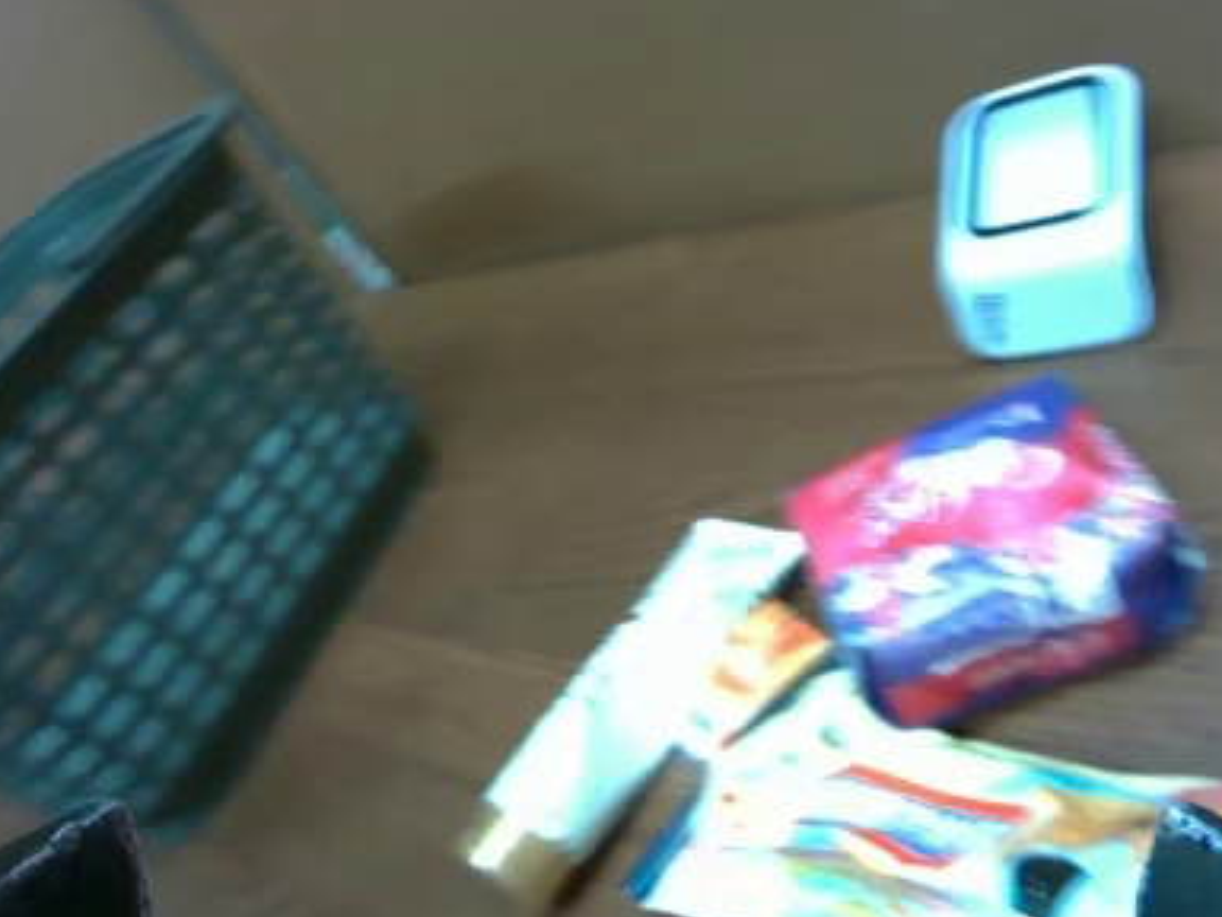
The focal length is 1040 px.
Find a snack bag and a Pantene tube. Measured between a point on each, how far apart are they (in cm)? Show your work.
Snack bag: at (1004, 549), depth ≈ 37.4 cm
Pantene tube: at (593, 753), depth ≈ 44.9 cm
Gap in the image plane ≈ 17.8 cm
Depth gap = 44.9 − 37.4 = 7.5 cm
Distance = √(gap in the image plane² + depth gap²) = √(17.8² + 7.5²) = 19.3 cm
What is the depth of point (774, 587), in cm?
48.8
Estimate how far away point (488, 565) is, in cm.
65.6
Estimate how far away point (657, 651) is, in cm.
46.9
